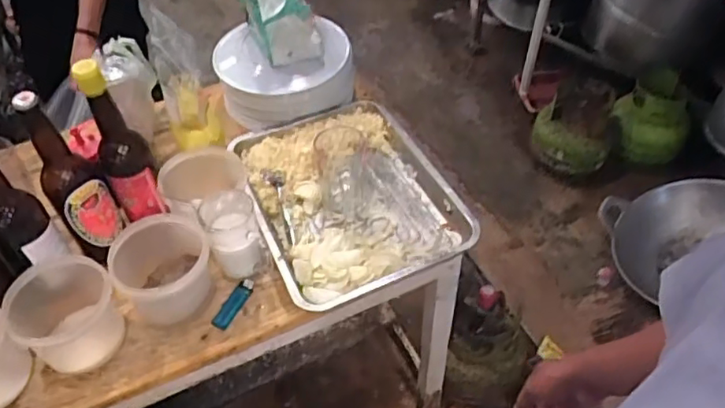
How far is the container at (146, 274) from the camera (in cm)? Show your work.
Opposite edges: (160, 213), (160, 325)
Physical size ≈ 15.1 cm
Apparent size = 325 - 213 = 112 px
Focal length ≈ 600 px
Depth = focal length · physical size / apparent size = 600 · 15.1 / 112 = 80.9 cm
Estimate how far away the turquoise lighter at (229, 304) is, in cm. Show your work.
Opposite edges: (251, 279), (216, 328)
Physical size ≈ 8.3 cm
Apparent size = √((251 - 216)² + (328 - 279)²) = 60 px
Depth = focal length · physical size / apparent size = 600 · 8.3 / 60 = 83.0 cm
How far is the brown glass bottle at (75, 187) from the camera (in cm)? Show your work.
Opposite edges: (14, 95), (112, 242)
Physical size ≈ 23.5 cm
Apparent size = √((112 - 14)² + (242 - 95)²) = 177 px
Depth = focal length · physical size / apparent size = 600 · 23.5 / 177 = 79.7 cm
